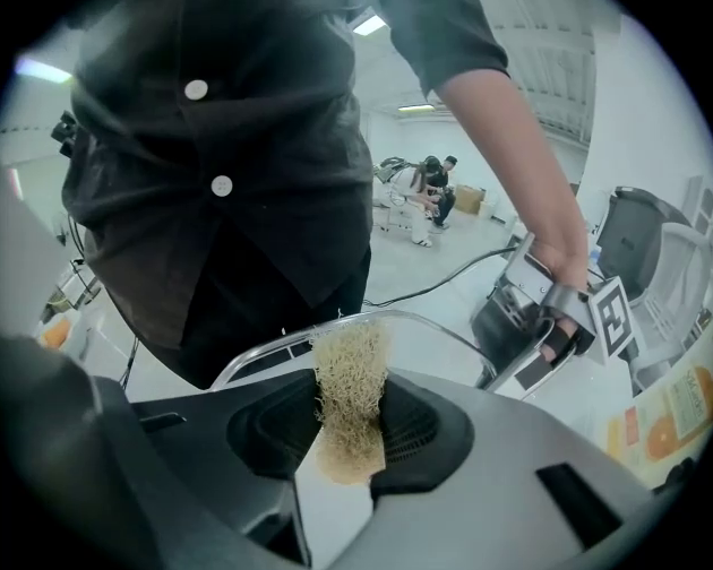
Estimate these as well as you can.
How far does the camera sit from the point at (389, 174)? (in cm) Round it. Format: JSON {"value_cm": 168}
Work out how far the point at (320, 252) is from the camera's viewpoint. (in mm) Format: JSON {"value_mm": 154}
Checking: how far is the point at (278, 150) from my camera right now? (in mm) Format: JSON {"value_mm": 98}
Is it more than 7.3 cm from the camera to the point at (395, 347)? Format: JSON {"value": true}
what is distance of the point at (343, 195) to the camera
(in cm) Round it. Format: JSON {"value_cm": 15}
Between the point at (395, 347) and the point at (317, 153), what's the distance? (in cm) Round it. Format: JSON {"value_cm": 19}
